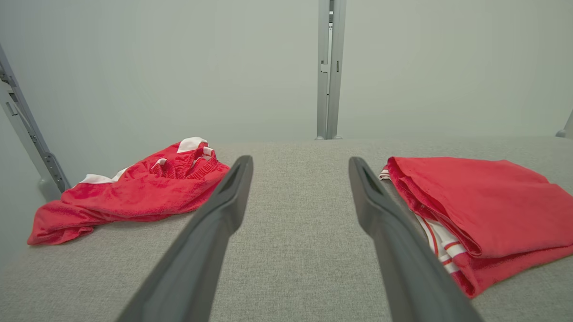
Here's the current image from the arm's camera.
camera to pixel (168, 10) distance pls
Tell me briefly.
Approximately 25.5 inches.
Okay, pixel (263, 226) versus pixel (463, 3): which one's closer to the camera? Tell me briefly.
Going with pixel (263, 226).
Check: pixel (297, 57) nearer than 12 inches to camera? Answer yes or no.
No.
